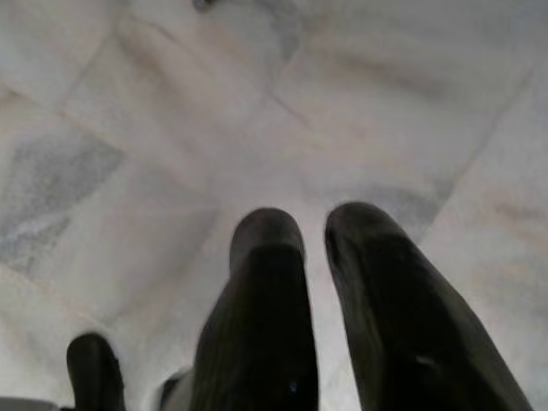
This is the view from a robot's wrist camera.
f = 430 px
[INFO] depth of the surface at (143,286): 65.2 cm
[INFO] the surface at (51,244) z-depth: 66.1 cm
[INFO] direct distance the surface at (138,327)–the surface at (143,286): 6.1 cm
